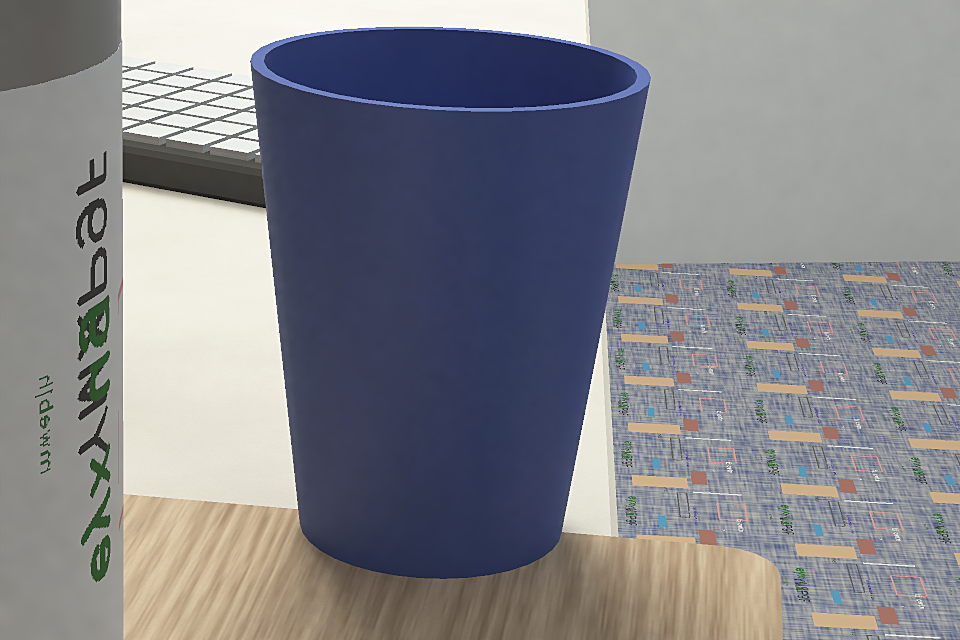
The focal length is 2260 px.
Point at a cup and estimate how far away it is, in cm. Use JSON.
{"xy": [441, 280], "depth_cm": 48.3}
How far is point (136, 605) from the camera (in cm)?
49.4
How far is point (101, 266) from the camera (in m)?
0.300
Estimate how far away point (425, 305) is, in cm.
48.6
